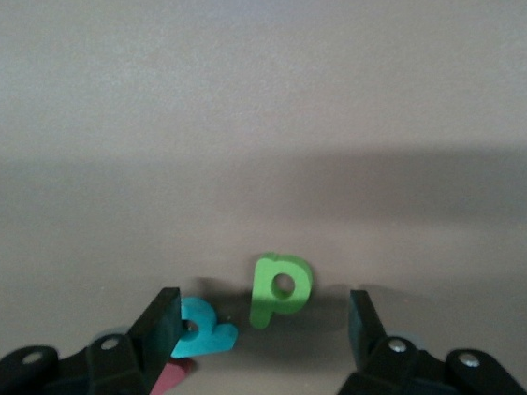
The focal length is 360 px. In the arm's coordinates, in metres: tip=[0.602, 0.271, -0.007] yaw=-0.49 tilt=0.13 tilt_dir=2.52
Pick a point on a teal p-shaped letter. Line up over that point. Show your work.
Teal p-shaped letter: pixel (203, 329)
Going straight down, the gripper lands at: (267, 303)
Offset right in the picture ~ -0.027 m
Offset up in the picture ~ -0.010 m
Picture right, in the arm's axes = (cos(yaw), sin(yaw)) = (cos(-0.49), sin(-0.49)) = (0.882, -0.471)
Picture up, in the arm's axes = (-sin(yaw), cos(yaw)) = (0.471, 0.882)
Move = offset right * picture right + offset up * picture up = -0.027 * (0.882, -0.471) + (-0.010) * (0.471, 0.882) = (-0.029, 0.004) m
New position = tip + move = (0.602, 0.271) + (-0.029, 0.004) = (0.573, 0.275) m
Distance to move = sqrt((-0.029)**2 + 0.004**2) = 0.029 m
Lined up already (within 0.02 m)? 0.029 >= 0.02, so no
